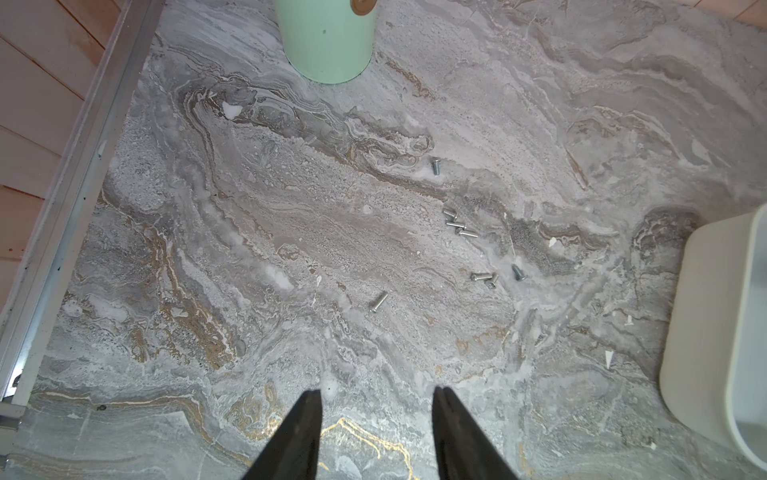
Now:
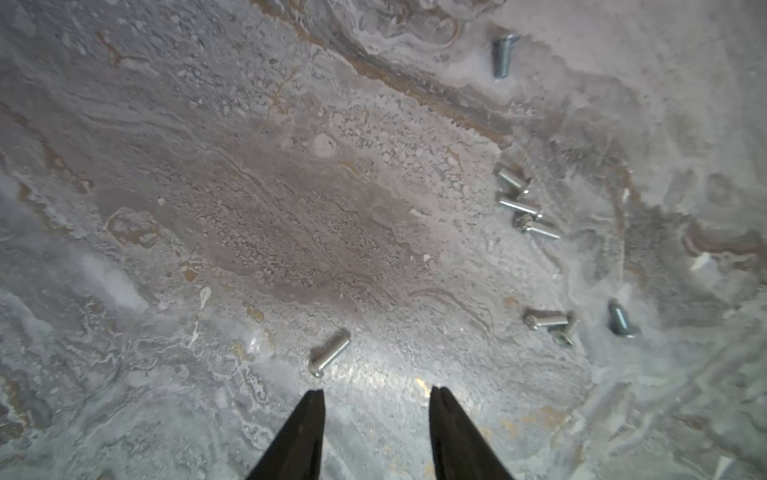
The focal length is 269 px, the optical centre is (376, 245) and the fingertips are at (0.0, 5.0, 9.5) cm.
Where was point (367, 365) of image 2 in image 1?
[397, 309]
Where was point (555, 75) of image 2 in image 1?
[460, 171]
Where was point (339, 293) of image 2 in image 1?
[380, 273]
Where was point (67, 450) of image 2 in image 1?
[251, 368]
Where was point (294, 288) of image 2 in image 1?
[359, 273]
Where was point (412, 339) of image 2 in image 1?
[417, 293]
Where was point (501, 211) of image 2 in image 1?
[448, 228]
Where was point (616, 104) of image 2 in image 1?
[489, 178]
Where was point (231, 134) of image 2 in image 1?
[329, 209]
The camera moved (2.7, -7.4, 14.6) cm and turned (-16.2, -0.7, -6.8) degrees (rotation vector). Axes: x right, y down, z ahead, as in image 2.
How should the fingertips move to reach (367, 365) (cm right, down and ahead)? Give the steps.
In image 1: (397, 309)
Lens distortion: small
With the camera's turn undone = (397, 309) rotated by (16.2, 0.7, 6.8) degrees = (397, 234)
Shift in y = 234 − 365 = -131 px
Pixels from centre = 234 − 245 = -11 px
Depth = (focal length × move down − pixels from centre × move ahead) / shift = (269 × (-7.4) − (-11) × 14.6) / (-131) = (-1990.6 − (-160.6)) / (-131) = -1830 / (-131) = 14.0 cm
Right of the camera ≈ -0.5 cm
Down from the camera ≈ 5.8 cm
From the fingertips = (right, down, depth) − fingertips = (-0.5, 5.8, 14.0) − (0.0, 5.0, 9.5) = (-0.5, 0.8, 4.5) cm
Is that point where the fingertips would close? no
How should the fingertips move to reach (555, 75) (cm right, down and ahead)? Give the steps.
In image 1: (460, 171)
Lens distortion: small
With the camera's turn undone = (460, 171) rotated by (16.2, 0.7, 6.8) degrees = (489, 92)
Shift in x = 489 − 555 = -66 px
Pixels from centre = 489 − 376 = 113 px
Depth = (focal length × move right − pixels from centre × move ahead) / shift = (269 × 2.7 − 113 × 14.6) / (-66) = (726.3 − 1649.8) / (-66) = -923.5 / (-66) = 14.0 cm
Right of the camera ≈ 9.3 cm
Down from the camera ≈ -8.3 cm
From the fingertips = (right, down, depth) − fingertips = (9.3, -8.3, 14.0) − (0.0, 5.0, 9.5) = (9.3, -13.3, 4.5) cm
Is that point where the fingertips would close? no
